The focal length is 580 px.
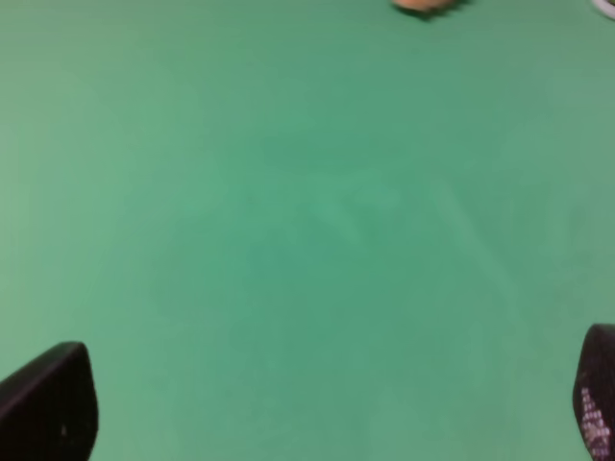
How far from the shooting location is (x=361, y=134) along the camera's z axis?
1.499 feet

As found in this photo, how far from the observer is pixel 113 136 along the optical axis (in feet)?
1.437

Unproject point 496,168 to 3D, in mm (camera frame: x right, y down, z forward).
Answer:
(145, -45, 448)

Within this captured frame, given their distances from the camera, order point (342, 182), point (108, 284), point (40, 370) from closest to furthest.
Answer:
point (40, 370) → point (108, 284) → point (342, 182)

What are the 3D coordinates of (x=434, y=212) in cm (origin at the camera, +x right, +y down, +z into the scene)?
(9.3, -1.1, 42.2)

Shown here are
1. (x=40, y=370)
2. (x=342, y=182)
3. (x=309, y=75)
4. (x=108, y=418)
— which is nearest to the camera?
(x=40, y=370)

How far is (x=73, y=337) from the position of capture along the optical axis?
13.99 inches

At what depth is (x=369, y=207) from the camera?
1.379 ft

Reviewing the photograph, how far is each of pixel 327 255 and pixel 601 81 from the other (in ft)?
0.984

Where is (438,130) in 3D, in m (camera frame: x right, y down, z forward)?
(0.105, -0.077, 0.465)

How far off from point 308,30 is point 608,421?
0.468m

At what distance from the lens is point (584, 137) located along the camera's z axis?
47.0cm

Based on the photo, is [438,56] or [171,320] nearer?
[171,320]

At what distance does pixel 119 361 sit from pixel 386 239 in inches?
7.50

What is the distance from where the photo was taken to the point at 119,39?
492 mm

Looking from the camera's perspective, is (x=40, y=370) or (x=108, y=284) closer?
(x=40, y=370)

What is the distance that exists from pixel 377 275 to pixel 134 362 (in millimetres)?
163

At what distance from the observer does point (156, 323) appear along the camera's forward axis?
14.33 inches

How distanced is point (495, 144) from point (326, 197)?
0.145 metres

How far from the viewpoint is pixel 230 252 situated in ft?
1.292

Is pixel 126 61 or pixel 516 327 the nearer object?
pixel 516 327

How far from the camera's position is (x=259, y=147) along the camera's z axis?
0.443 metres

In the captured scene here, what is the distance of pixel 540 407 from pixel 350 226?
165mm
